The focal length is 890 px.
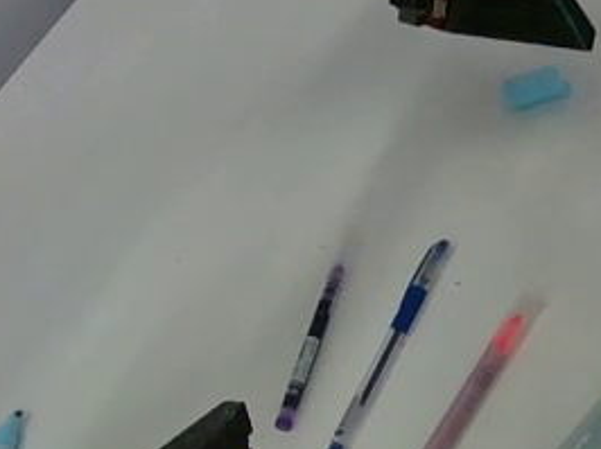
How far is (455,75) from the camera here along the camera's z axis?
2.093ft

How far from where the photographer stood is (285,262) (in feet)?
1.917

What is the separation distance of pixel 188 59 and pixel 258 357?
1.130 ft

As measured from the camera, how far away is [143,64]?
2.690 feet

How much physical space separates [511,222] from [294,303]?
144 mm

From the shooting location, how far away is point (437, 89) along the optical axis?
0.637 metres

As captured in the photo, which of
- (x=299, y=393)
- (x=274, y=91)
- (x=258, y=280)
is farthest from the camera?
(x=274, y=91)

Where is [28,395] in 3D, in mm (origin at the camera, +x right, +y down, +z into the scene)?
(-176, 114, 603)

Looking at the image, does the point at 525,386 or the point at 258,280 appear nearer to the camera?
the point at 525,386

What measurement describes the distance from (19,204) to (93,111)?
0.106 meters

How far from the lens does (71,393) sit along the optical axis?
1.930ft

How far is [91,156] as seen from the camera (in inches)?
29.75

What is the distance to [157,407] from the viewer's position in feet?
1.800

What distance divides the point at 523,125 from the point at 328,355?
202 mm

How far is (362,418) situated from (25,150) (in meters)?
0.451

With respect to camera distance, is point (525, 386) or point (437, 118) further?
point (437, 118)

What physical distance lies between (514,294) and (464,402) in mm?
75

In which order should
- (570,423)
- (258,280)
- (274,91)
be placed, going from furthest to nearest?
(274,91) → (258,280) → (570,423)

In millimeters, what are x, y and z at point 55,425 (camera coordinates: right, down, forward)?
(-152, 127, 574)

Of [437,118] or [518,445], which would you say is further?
[437,118]

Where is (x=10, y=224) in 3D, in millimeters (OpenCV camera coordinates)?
(-226, 2, 742)

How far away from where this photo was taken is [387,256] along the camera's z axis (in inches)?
21.68

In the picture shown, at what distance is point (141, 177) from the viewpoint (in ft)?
2.335
